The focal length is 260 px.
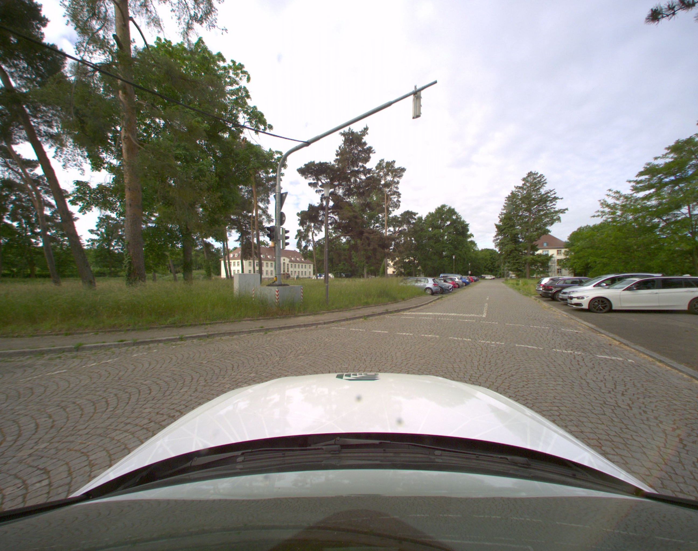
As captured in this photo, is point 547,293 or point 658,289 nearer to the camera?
point 658,289

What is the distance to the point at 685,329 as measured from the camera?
7234 mm

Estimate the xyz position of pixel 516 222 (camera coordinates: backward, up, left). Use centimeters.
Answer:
(-7315, 1436, -4544)

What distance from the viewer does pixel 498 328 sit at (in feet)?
25.3

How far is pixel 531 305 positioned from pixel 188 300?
15.6 metres

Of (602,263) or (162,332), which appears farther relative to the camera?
(602,263)

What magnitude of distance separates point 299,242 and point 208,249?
23515 mm

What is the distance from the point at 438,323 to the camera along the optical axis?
27.9 feet

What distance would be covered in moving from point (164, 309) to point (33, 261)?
94879 millimetres

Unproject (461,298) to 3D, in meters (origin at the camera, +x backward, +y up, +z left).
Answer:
(-17.80, -1.67, -7.34)

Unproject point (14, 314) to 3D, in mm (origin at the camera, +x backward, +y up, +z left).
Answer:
(-7119, -1088, 9262)

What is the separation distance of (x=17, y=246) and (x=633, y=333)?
107324 millimetres

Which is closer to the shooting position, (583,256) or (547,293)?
(547,293)

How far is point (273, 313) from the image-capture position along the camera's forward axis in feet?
31.3

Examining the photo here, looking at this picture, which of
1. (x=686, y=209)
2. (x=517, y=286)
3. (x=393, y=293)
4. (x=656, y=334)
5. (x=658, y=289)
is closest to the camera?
(x=656, y=334)

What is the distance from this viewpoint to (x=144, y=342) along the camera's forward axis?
6.40 meters

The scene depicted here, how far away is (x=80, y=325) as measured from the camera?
7.23m

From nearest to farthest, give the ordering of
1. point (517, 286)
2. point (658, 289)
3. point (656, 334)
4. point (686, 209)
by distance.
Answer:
point (656, 334), point (658, 289), point (686, 209), point (517, 286)

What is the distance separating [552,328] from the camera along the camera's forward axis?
7703mm

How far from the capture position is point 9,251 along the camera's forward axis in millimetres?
66142

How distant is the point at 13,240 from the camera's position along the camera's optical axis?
64.4 metres

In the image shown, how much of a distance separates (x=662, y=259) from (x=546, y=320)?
1740 centimetres

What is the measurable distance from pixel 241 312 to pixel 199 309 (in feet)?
4.29
